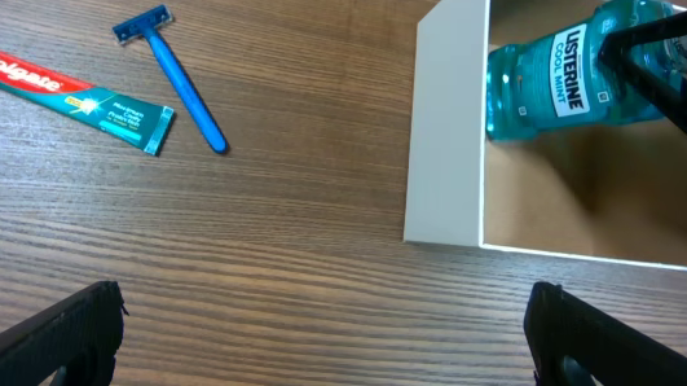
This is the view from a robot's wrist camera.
If the blue razor seen at <140, 27> and the Listerine bottle seen at <554, 90> got mixed up and traded places, where would the Listerine bottle seen at <554, 90> sit relative to the blue razor seen at <140, 27> afterward, left or right?
left

If the image were flipped vertically, which would be further left, the blue razor seen at <140, 27> or the Listerine bottle seen at <554, 90>?
the blue razor

If the hand sits mid-frame, which side of it, left or right, has less room to spare because of the toothpaste tube seen at <123, 115>?
left

Should the camera pan right to bring the toothpaste tube seen at <123, 115> to the centre of the shot?
no

